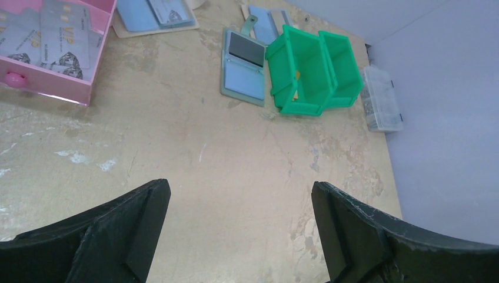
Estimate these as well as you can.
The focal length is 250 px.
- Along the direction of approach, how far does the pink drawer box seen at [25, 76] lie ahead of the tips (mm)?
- About 174 mm along the axis.
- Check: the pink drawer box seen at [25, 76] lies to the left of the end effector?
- Yes.
